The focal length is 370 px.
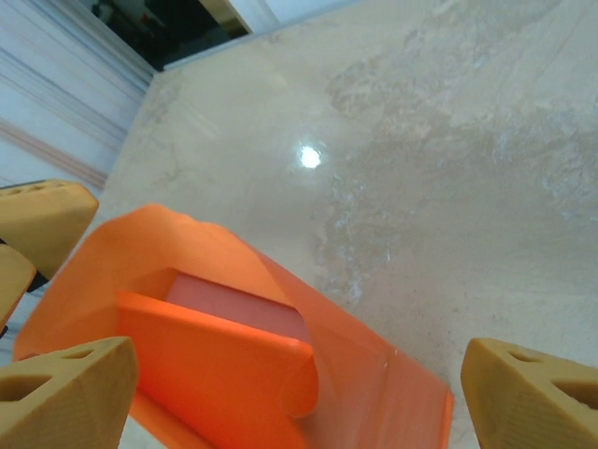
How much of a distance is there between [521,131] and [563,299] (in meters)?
0.14

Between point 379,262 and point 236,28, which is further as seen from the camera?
point 236,28

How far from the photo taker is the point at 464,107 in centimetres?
35.2

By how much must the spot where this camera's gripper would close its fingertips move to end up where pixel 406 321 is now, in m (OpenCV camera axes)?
(0.089, 0.047, 0.206)

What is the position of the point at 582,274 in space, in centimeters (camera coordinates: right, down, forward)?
(19.7, 3.6, 25.1)

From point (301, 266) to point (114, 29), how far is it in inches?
119.00

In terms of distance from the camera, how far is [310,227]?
0.39 meters

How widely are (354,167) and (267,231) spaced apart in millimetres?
120

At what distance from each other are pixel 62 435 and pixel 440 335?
10.58 inches

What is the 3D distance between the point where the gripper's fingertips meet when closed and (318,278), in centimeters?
26.9

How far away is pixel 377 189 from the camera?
1.201 feet

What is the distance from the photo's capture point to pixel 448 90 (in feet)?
1.21

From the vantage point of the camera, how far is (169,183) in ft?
1.87

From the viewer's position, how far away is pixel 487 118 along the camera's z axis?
33.5 cm

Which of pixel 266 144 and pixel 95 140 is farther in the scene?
pixel 95 140

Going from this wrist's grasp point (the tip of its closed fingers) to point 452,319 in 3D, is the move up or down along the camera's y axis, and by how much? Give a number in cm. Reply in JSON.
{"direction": "down", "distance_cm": 4.1}

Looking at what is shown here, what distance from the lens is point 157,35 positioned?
8.844 feet

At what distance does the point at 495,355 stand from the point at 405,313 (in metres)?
0.23

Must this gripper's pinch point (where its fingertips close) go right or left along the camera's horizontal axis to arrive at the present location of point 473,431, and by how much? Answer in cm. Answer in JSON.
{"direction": "right", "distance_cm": 11.9}

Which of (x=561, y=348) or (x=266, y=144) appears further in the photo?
(x=266, y=144)

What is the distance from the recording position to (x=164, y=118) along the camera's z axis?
2.191 feet

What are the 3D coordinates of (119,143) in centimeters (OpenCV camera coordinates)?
(-36.5, -16.1, 75.1)

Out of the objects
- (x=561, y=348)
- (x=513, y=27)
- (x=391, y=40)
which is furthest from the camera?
(x=391, y=40)

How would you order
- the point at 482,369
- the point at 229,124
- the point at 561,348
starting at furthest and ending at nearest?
the point at 229,124, the point at 561,348, the point at 482,369

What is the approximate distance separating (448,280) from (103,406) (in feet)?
0.89

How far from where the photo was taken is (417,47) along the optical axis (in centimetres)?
41.5

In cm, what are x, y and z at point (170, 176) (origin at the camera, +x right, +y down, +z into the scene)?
(-19.8, -7.2, 57.6)
